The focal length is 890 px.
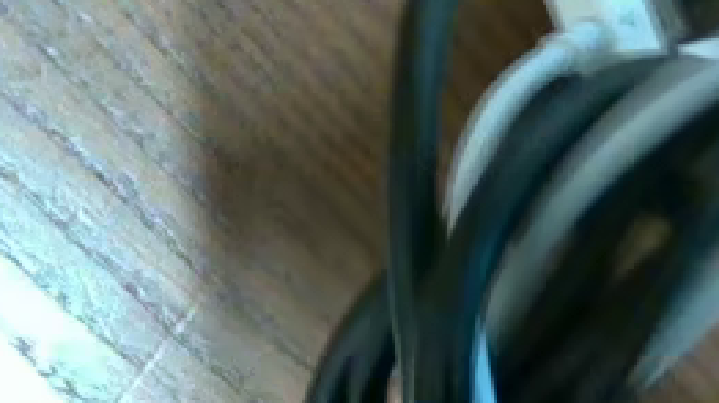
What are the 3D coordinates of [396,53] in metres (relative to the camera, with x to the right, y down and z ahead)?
(0.005, -0.021, 0.122)

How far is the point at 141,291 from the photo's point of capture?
128mm

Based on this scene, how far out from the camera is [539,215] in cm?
9.4

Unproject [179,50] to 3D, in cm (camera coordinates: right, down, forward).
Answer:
(-2.3, -2.0, 12.1)

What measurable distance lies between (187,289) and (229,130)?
23 millimetres

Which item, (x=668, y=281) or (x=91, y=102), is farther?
(x=91, y=102)

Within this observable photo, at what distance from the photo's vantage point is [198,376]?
0.435ft

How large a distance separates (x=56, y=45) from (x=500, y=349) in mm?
69

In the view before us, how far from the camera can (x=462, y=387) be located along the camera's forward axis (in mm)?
86

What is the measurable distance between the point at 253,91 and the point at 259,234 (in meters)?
0.020

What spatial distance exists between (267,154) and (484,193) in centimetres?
4.2

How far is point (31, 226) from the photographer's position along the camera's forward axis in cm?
12.3

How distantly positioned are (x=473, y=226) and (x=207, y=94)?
4.8cm

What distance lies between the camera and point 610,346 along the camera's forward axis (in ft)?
0.296

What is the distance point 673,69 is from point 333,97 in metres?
0.048

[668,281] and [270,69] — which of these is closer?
[668,281]

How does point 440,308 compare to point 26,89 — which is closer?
point 440,308

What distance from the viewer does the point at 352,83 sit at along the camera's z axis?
0.414 ft

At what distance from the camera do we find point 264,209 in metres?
0.128

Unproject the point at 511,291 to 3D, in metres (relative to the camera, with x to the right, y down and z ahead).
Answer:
(0.016, 0.009, 0.093)

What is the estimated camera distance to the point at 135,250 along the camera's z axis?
0.127 m
